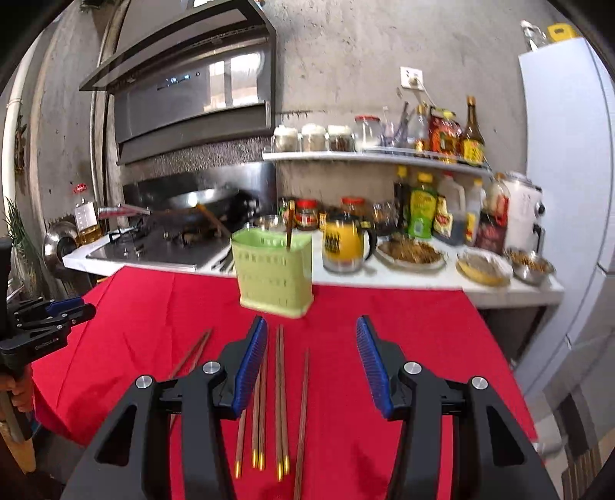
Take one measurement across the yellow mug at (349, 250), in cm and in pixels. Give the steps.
Actual size ≈ 13.8 cm
Opposite edges: (349, 214), (349, 272)
Size in pixels = 272 − 214 = 58 px
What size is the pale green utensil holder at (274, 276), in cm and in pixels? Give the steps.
Actual size ≈ 16.1 cm
Opposite edges: (271, 231), (273, 313)
Size in pixels = √((273 − 271)² + (313 − 231)²) = 82 px
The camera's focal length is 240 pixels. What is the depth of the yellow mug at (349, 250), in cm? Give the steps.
Depth = focal length × actual size / size in pixels = 240 × 13.8 / 58 = 57.1 cm
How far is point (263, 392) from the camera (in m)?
0.273
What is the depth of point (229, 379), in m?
0.071
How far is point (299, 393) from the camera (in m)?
0.276
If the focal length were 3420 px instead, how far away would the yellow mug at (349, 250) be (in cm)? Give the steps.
Depth = focal length × actual size / size in pixels = 3420 × 13.8 / 58 = 813.7 cm
